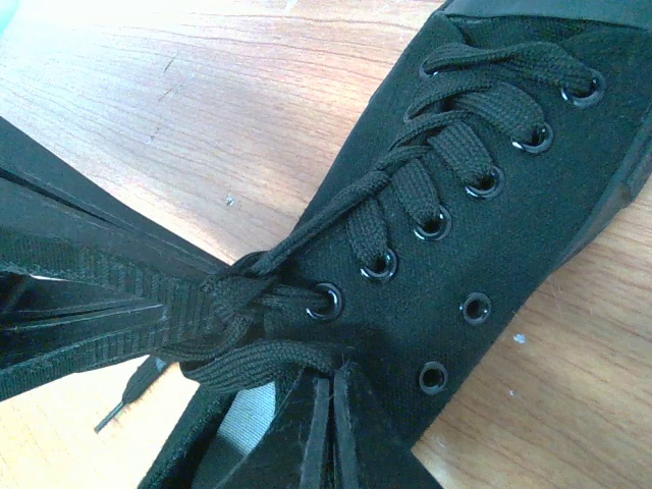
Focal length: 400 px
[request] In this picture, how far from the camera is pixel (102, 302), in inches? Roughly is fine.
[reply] Approx. 4 inches.
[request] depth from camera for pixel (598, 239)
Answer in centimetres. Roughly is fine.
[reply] Approx. 12 centimetres.
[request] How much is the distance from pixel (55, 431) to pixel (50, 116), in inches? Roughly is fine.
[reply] Approx. 10 inches.
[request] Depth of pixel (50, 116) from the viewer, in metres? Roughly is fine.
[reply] Approx. 0.33 metres.
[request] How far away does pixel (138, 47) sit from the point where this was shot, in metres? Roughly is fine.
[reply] Approx. 0.30 metres.
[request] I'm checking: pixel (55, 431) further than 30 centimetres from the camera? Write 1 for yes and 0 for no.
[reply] 0
